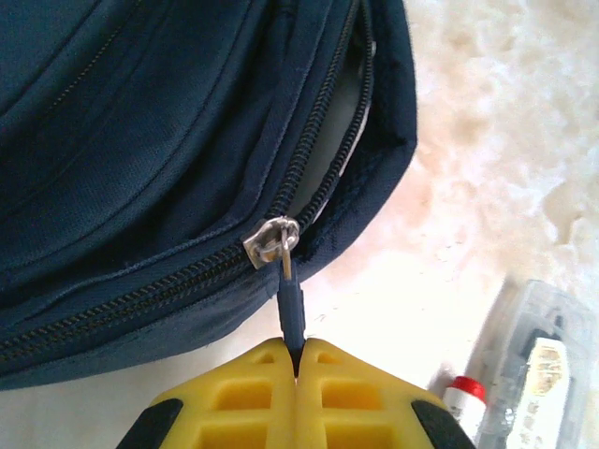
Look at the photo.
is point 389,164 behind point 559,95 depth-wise no
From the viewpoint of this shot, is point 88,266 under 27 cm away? yes
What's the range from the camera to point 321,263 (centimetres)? 11.3 cm
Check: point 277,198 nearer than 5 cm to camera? no
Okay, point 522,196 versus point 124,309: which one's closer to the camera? point 124,309
